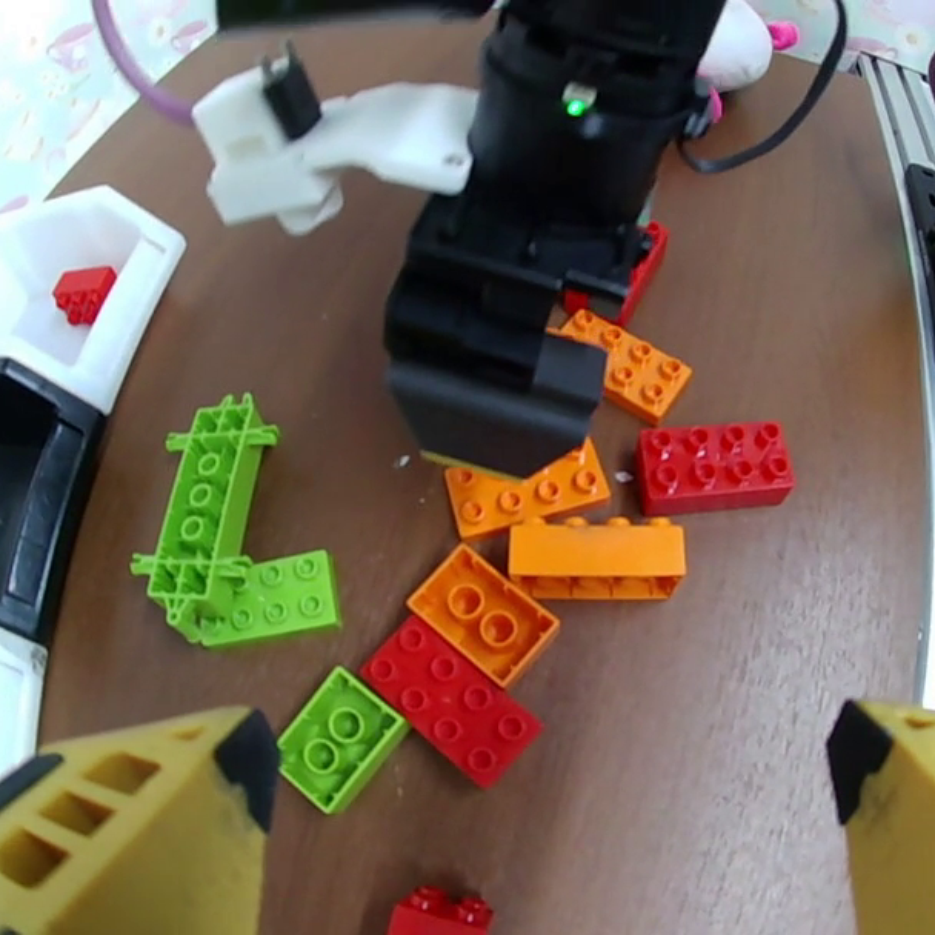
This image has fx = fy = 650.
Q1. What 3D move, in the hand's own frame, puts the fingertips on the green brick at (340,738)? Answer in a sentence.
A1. Using the gripper's own axes, the move from the fingertips to the green brick at (340,738) is 7.1 cm to the left, 10.2 cm down and 7.7 cm forward.

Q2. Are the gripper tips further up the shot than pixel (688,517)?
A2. No.

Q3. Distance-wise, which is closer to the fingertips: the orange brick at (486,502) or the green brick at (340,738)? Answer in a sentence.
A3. Of the orange brick at (486,502) and the green brick at (340,738), the one closer to the gripper's fingertips is the green brick.

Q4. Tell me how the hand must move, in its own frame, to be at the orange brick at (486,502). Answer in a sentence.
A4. In the gripper frame, the offset from the fingertips to the orange brick at (486,502) is 2.1 cm to the left, 5.6 cm down and 16.6 cm forward.

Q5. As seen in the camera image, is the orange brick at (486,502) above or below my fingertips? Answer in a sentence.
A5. In the camera image, the orange brick at (486,502) is above the fingertips.

